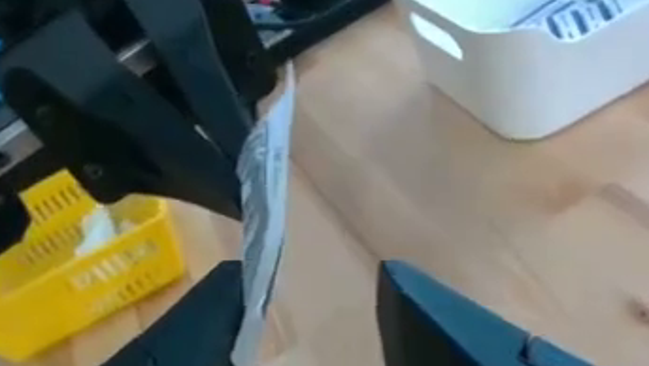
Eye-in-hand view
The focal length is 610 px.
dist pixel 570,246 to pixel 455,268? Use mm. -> roughly 55mm
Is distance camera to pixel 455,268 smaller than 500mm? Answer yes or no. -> yes
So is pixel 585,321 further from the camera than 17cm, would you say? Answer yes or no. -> yes
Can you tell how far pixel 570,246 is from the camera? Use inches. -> roughly 12.2in
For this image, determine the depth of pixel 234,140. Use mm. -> roughly 135mm
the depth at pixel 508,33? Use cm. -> roughly 32.1cm
